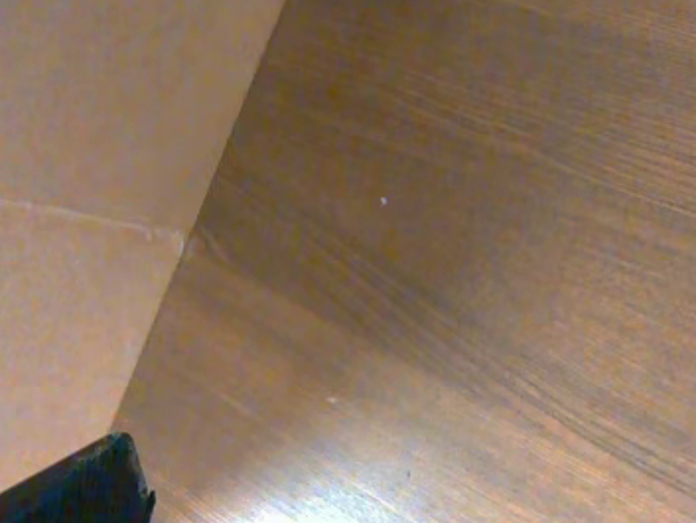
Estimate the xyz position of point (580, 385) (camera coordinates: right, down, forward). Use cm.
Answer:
(15.5, 8.3, 41.0)

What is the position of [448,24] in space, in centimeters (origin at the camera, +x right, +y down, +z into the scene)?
(7.9, -18.7, 49.2)

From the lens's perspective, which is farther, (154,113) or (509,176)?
(154,113)

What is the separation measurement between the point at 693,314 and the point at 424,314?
7.39 inches

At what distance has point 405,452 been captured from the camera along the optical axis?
472mm

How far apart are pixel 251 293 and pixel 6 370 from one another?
18.1 centimetres

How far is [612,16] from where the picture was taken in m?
0.425

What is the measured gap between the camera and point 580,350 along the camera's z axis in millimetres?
413

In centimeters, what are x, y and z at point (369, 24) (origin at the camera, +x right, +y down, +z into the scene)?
(1.9, -19.7, 53.1)

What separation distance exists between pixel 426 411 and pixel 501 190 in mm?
169

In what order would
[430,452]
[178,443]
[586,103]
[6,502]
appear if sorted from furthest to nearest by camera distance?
[178,443]
[430,452]
[586,103]
[6,502]

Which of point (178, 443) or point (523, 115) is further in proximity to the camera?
point (178, 443)

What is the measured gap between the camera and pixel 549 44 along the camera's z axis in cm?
44.7

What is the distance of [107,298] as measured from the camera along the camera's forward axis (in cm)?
56.6

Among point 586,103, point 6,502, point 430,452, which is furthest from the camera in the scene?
point 430,452

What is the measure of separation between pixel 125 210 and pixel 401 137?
0.739 feet

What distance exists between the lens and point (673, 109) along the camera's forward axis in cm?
39.7

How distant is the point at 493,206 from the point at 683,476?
0.218 m

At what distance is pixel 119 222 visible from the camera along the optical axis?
0.540 m

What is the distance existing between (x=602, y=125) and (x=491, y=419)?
219 mm

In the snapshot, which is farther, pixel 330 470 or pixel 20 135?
pixel 330 470

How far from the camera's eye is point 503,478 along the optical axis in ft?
1.414

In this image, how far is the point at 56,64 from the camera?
44.7 cm
